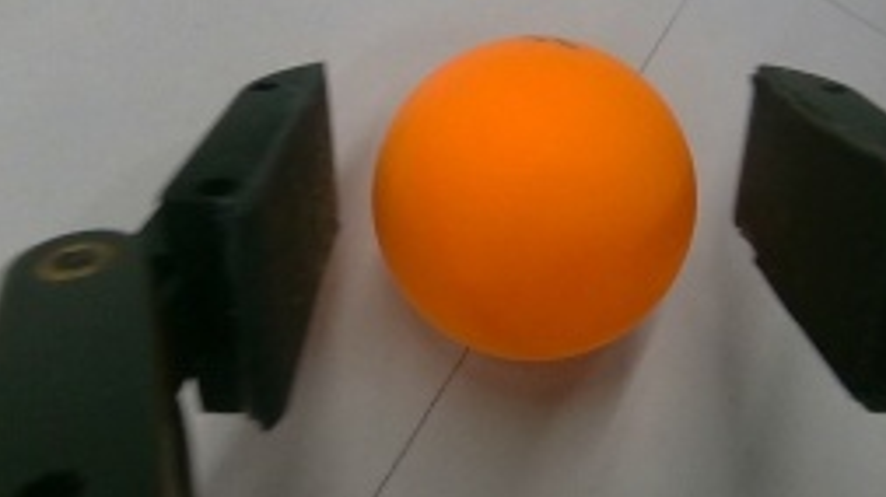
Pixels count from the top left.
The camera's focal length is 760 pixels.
true width of the orange ball near (x=534, y=194): 3.6 cm
